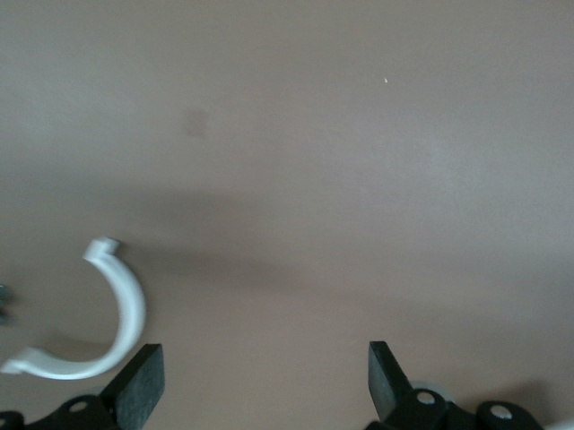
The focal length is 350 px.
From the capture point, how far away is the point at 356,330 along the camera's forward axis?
418 millimetres

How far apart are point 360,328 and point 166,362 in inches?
9.44

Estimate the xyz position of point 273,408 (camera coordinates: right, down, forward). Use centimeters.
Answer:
(-2.1, 23.7, 43.1)

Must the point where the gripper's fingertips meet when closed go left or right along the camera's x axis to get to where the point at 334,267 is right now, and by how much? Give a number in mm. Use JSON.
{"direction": "right", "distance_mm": 62}

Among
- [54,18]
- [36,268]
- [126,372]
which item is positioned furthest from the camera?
[36,268]

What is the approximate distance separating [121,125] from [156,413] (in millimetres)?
352

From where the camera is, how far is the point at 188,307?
414mm

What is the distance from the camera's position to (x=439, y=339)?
420mm

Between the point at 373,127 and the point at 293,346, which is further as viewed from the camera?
the point at 293,346

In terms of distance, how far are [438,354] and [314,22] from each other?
0.411 meters

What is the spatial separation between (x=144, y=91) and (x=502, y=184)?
417 mm

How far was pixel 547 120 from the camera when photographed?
0.386 m

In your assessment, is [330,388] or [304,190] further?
[330,388]

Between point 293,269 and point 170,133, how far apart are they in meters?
0.208

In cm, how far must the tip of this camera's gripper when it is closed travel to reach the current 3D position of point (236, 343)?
27.6

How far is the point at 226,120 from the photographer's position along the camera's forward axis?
0.386 metres

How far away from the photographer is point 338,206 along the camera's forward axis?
399mm

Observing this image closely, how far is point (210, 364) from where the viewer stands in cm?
42.3

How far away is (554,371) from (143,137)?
566mm

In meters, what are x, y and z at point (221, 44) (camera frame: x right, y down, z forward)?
(-0.074, -0.190, 0.376)

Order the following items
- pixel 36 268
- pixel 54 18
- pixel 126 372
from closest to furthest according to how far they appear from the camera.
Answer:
pixel 126 372, pixel 54 18, pixel 36 268

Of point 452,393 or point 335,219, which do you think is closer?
point 335,219

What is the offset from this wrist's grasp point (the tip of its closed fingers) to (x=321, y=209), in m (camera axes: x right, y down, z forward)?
(0.047, -0.073, 0.235)

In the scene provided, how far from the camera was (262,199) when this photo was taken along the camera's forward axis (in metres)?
0.398

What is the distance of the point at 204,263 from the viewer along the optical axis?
40.7 cm

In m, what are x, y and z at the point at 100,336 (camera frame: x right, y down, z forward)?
(-0.230, 0.143, 0.418)

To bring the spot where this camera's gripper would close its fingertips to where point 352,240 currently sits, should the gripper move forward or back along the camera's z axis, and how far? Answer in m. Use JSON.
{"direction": "forward", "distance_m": 0.240}
